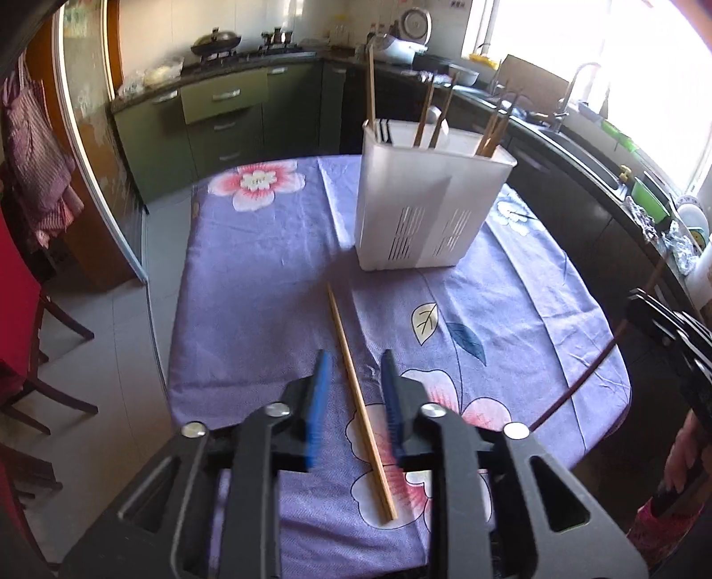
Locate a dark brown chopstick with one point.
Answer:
[592,365]

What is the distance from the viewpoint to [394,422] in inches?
3.03

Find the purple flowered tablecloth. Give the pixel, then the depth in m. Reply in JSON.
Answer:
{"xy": [249, 267], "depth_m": 0.305}

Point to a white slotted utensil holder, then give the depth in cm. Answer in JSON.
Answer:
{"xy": [427, 209], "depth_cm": 24.7}

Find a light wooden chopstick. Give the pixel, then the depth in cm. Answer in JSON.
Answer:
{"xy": [343, 339], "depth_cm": 26.2}

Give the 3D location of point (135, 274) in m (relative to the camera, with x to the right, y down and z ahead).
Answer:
(-1.109, -0.087, 1.064)

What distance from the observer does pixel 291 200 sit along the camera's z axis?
387 millimetres

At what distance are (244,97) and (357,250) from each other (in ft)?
4.677

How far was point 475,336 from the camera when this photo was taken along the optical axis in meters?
0.278

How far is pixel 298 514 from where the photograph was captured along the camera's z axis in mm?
164

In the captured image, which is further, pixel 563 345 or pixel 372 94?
pixel 563 345

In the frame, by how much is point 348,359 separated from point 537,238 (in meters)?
0.400

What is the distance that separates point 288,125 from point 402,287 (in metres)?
1.685

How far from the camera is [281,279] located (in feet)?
0.985

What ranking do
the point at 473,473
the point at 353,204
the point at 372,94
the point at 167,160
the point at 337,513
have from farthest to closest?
1. the point at 167,160
2. the point at 353,204
3. the point at 372,94
4. the point at 337,513
5. the point at 473,473

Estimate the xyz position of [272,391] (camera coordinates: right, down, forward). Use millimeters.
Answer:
(-73, 89, 227)

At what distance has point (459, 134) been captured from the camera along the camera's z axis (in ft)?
0.781

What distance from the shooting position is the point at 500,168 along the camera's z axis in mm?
210

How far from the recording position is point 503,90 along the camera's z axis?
90.1 cm

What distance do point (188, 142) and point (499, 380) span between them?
1762 mm

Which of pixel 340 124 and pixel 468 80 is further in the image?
pixel 340 124
